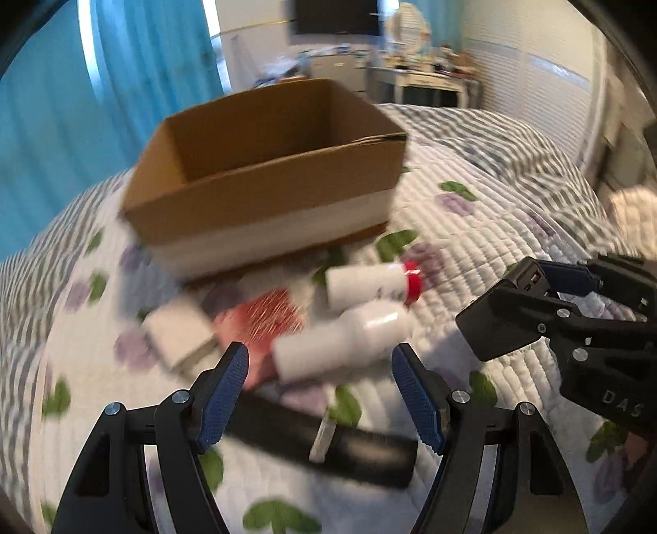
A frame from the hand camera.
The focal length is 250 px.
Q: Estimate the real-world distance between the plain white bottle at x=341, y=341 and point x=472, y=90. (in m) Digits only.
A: 2.44
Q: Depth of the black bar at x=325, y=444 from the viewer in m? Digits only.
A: 0.14
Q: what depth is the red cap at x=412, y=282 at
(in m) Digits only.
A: 0.19
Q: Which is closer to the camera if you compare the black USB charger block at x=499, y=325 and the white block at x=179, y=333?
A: black USB charger block
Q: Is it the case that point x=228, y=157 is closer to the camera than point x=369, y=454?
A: No.
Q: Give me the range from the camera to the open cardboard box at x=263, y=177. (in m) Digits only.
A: 0.16
